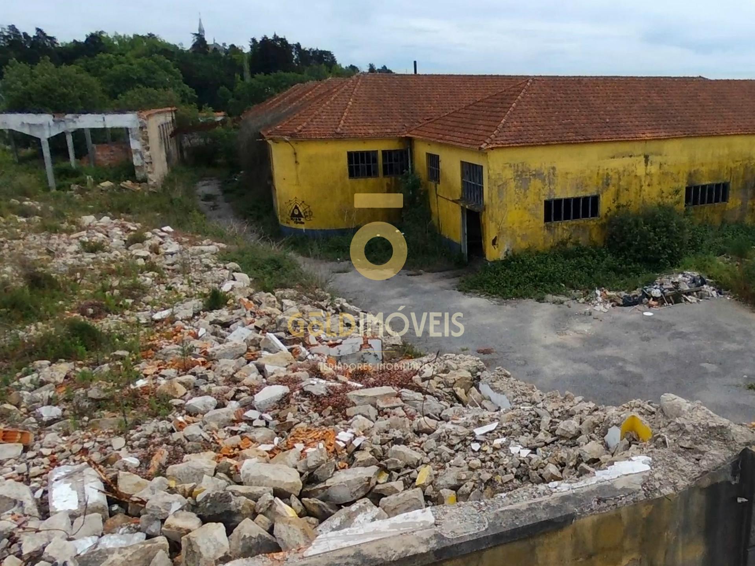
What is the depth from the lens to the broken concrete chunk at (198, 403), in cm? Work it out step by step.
Edge pixels: (184, 408), (217, 402)
Actual size across the view ≈ 35.5 cm
Size in pixels = √((217 - 184)² + (408 - 402)²) = 34 px
Focal length ≈ 610 px
Distance = focal length · actual size / size in pixels = 610 · 35.5 / 34 = 636.9 cm
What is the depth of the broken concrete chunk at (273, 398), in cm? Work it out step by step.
Edge pixels: (256, 410), (287, 386)
Actual size across the view ≈ 42.4 cm
Size in pixels = √((287 - 256)² + (410 - 386)²) = 39 px
Distance = focal length · actual size / size in pixels = 610 · 42.4 / 39 = 663.2 cm
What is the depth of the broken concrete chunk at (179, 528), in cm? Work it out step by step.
Edge pixels: (164, 535), (195, 513)
Actual size across the view ≈ 27.0 cm
Size in pixels = √((195 - 164)² + (535 - 513)²) = 38 px
Distance = focal length · actual size / size in pixels = 610 · 27.0 / 38 = 433.4 cm
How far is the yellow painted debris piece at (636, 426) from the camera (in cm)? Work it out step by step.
Edge pixels: (620, 429), (651, 430)
Actual size across the view ≈ 28.7 cm
Size in pixels = √((651 - 620)² + (430 - 429)²) = 31 px
Distance = focal length · actual size / size in pixels = 610 · 28.7 / 31 = 564.7 cm
